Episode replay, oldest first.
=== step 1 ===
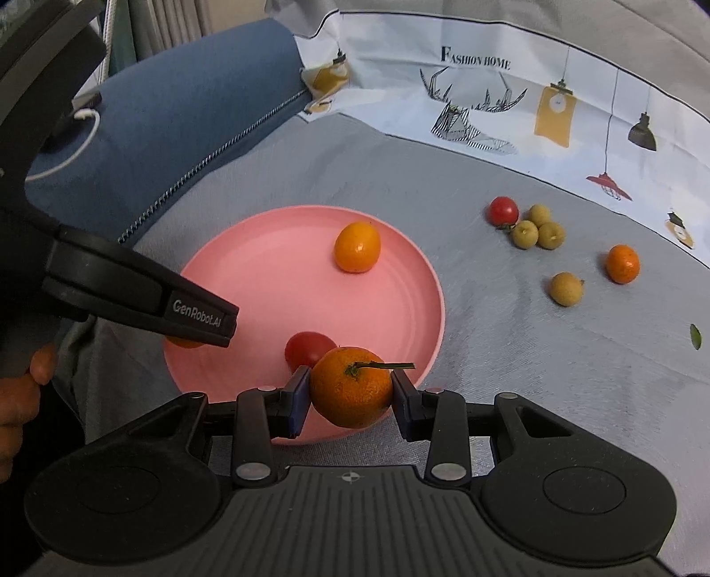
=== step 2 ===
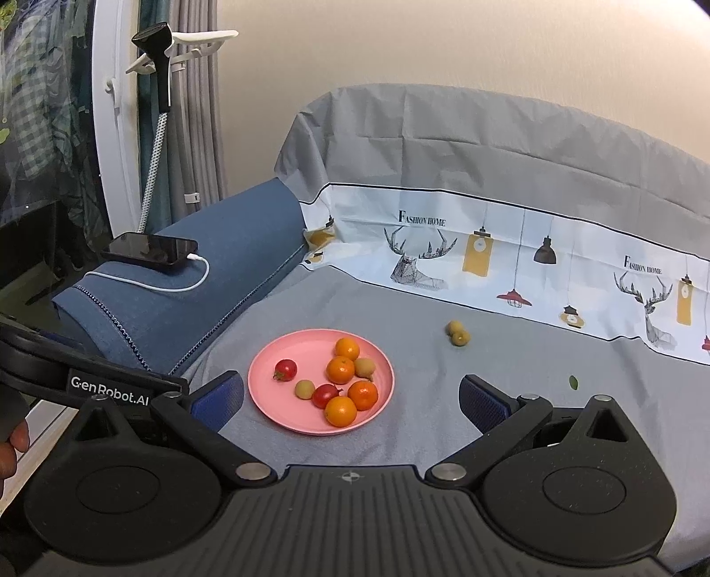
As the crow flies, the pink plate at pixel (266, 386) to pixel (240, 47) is 43.2 in.
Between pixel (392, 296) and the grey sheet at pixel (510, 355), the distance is 10.1 in.
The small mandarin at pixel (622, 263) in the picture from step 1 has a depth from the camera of 9.4 in.
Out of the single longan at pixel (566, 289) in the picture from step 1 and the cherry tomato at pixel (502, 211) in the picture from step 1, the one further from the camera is the cherry tomato.
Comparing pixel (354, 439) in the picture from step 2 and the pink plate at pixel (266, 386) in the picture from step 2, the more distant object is the pink plate at pixel (266, 386) in the picture from step 2.
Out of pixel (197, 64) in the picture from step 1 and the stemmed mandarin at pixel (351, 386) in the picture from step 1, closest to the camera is the stemmed mandarin at pixel (351, 386) in the picture from step 1.
